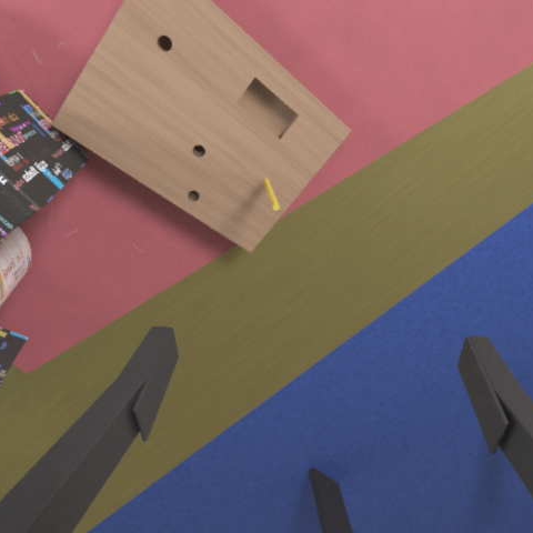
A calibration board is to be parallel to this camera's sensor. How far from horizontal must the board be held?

about 29°

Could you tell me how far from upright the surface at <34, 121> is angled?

about 0°

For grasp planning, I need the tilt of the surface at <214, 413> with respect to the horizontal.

about 0°

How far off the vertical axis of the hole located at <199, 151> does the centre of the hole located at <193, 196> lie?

about 0.03 m

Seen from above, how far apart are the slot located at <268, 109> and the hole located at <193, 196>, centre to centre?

about 0.08 m

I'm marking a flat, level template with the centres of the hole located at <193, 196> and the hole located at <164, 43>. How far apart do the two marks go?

about 0.10 m

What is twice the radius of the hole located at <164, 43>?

about 0.01 m

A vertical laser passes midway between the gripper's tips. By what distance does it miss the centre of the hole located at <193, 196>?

about 0.05 m

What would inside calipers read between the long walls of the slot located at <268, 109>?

about 0.02 m

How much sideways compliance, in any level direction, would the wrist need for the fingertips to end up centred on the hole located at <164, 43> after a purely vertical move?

about 0.09 m

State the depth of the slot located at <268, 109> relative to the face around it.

about 0.01 m

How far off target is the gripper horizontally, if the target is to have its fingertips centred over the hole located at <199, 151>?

about 0.04 m

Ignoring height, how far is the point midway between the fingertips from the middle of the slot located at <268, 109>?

about 0.03 m

